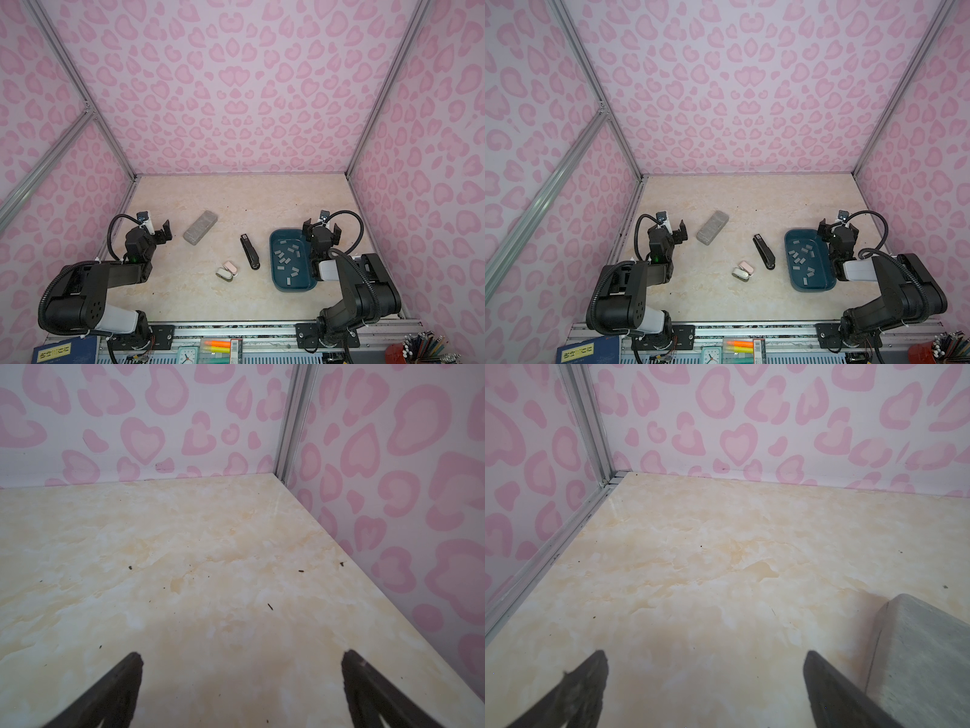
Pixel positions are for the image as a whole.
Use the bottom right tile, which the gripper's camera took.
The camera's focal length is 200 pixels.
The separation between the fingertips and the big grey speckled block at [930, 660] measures 0.187 meters.
